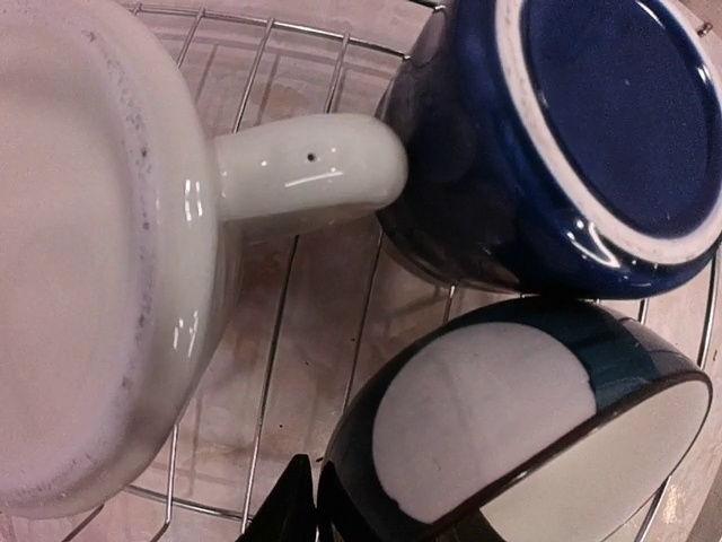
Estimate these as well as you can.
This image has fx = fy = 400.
<question>Taking depth into account, what's the distance between point (x=634, y=306) and point (x=218, y=99)?</question>
<answer>23.7 centimetres</answer>
<question>Taking depth into account, what's the distance between point (x=314, y=242) and point (x=407, y=463)?</question>
<answer>11.2 centimetres</answer>
<question>Taking depth into account, what's the distance between point (x=304, y=358) and point (x=513, y=454)?</question>
<answer>11.8 centimetres</answer>
<question>distance camera point (x=513, y=454)</question>
<answer>5.3 centimetres</answer>
<question>Are the camera and point (x=407, y=463) separated by more than 3.1 centimetres?</question>
<answer>yes</answer>
<question>Depth estimate for point (x=218, y=99), please.</question>
<answer>15.3 centimetres</answer>
<question>Distance of point (x=634, y=306) from the lens?</question>
<answer>18.8 centimetres</answer>
